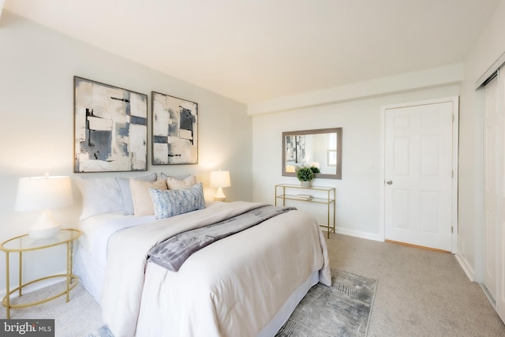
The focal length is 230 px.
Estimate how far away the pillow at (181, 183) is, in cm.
262.3
